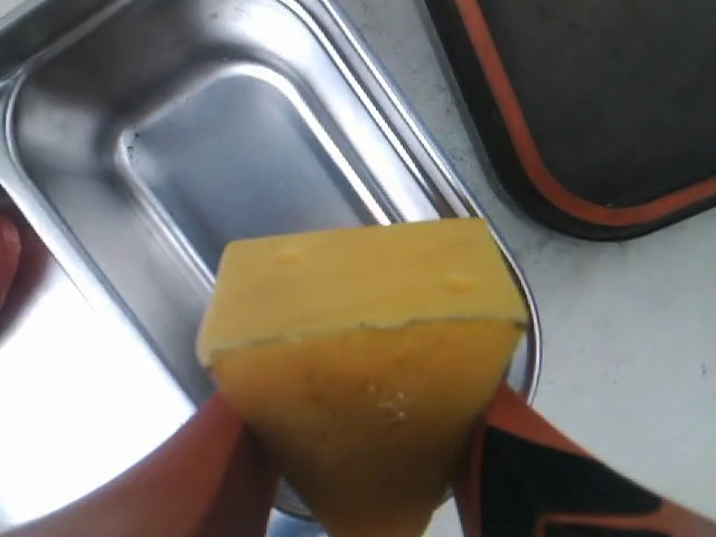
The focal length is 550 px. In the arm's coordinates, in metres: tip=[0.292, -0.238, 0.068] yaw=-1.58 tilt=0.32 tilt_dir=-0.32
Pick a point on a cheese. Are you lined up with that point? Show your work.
Cheese: at (369, 324)
Where the gripper would land: (364, 390)
Offset right in the picture ≈ -0.003 m
Offset up in the picture ≈ 0.022 m
Picture right, in the arm's axes = (cos(yaw), sin(yaw)) = (cos(-1.58), sin(-1.58)) = (-0.009, -1.000)
Picture up, in the arm's axes = (-sin(yaw), cos(yaw)) = (1.000, -0.009)
Move = offset right × picture right + offset up × picture up = -0.003 × (-0.009, -1.000) + 0.022 × (1.000, -0.009) = (0.022, 0.003) m
Target = tip + move = (0.292, -0.238) + (0.022, 0.003) = (0.314, -0.235) m
Length of the move = √(0.022² + 0.003²) = 0.022 m
Lined up (within 0.02 m)? 0.022 ≥ 0.02, so no
